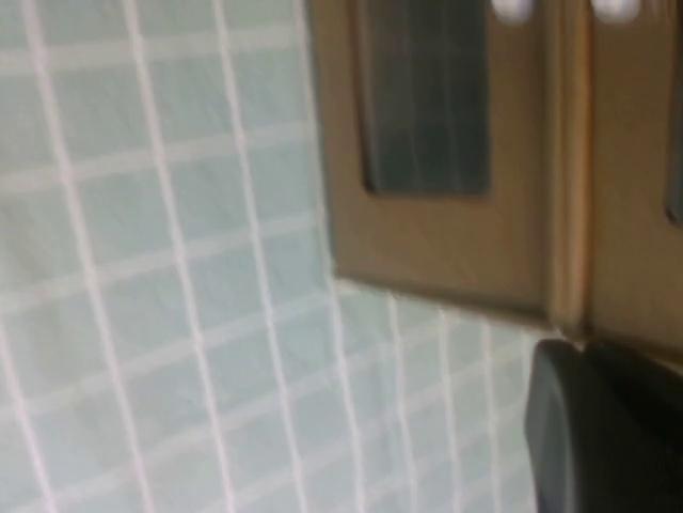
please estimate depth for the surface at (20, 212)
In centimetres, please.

25.1

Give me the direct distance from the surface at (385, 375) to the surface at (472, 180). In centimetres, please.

15.6

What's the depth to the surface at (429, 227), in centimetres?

27.6

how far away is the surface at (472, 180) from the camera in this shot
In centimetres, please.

25.7

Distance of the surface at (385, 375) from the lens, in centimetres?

37.5

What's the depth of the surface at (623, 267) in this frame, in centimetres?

21.2

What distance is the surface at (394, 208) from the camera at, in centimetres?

29.1

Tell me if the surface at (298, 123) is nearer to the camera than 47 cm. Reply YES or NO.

YES.

